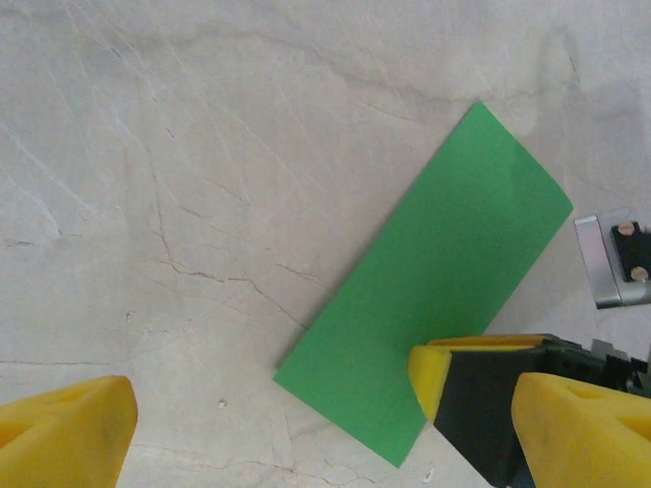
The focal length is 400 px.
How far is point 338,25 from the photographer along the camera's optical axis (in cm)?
20.7

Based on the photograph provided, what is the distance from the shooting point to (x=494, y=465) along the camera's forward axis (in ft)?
0.537

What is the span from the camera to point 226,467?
0.641 ft

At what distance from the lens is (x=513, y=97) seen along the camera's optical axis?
0.825 ft

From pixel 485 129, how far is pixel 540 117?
48mm

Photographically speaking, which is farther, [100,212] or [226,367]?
[226,367]

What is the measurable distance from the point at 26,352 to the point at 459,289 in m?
0.221

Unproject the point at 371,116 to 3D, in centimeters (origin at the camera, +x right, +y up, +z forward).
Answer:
(2.8, 7.0, 21.6)

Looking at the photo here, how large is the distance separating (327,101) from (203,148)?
0.224 feet

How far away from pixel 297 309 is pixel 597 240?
13.8cm

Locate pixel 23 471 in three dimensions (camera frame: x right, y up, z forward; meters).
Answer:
(-0.045, -0.034, 0.060)

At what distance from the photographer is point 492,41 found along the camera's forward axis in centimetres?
24.4

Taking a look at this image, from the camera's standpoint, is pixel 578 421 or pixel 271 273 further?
pixel 271 273

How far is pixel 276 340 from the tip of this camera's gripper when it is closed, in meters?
0.112

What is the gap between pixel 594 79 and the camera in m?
0.277

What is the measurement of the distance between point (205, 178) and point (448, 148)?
5.50 inches

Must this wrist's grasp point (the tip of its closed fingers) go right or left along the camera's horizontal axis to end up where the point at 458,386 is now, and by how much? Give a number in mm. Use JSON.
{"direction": "right", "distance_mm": 61}

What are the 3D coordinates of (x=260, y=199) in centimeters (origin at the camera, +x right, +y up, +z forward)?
(-2.9, 2.2, 19.6)

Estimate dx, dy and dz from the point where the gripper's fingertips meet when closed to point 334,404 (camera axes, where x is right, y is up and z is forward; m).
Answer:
(0.007, -0.050, 0.122)

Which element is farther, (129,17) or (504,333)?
(504,333)

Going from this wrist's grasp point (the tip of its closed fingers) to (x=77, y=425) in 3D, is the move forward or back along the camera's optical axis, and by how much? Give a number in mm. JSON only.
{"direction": "back", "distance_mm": 20}

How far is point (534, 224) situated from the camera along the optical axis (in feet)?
0.860

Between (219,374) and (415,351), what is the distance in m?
0.102

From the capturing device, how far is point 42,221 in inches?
6.43

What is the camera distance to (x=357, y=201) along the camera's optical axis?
21.5 cm

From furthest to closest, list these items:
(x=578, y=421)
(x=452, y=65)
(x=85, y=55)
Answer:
(x=452, y=65), (x=85, y=55), (x=578, y=421)

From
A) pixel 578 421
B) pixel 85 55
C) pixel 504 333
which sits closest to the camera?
pixel 578 421
